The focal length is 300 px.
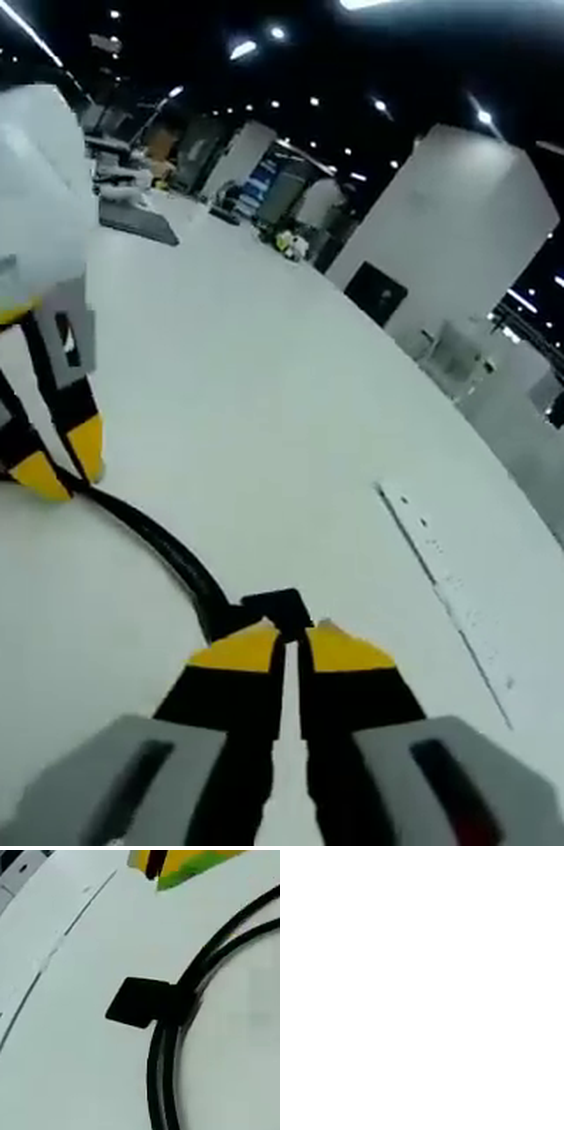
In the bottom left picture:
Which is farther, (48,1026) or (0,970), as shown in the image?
(0,970)

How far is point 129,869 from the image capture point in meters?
0.38

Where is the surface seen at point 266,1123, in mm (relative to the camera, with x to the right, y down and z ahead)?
(56, 59, 115)

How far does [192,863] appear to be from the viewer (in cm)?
10.5

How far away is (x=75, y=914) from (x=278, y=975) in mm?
303

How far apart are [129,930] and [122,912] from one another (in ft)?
0.13

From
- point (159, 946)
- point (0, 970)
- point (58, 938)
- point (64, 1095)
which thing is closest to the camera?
point (64, 1095)

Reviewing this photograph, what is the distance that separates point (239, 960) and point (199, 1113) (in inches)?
3.77

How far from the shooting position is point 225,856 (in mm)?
99

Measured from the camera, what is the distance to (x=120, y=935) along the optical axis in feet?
0.93

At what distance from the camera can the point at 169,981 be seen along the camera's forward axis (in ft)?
0.67

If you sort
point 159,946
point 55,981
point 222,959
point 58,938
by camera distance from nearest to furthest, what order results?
point 222,959
point 159,946
point 55,981
point 58,938

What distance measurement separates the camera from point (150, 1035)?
0.613 ft

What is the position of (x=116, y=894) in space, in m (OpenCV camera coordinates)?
(-0.031, -0.116, 0.348)

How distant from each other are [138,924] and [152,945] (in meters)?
0.04

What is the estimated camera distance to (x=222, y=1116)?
5.14 inches

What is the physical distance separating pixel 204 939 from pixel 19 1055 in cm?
21.3

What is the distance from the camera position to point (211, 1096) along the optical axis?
5.51 inches

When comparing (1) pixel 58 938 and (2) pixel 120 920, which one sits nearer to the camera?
(2) pixel 120 920

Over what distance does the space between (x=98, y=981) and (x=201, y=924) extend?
99 millimetres

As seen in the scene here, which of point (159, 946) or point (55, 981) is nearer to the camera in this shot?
point (159, 946)

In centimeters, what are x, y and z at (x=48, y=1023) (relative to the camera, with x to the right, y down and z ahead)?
(-8.8, 2.8, 27.8)

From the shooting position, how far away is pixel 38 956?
392 mm
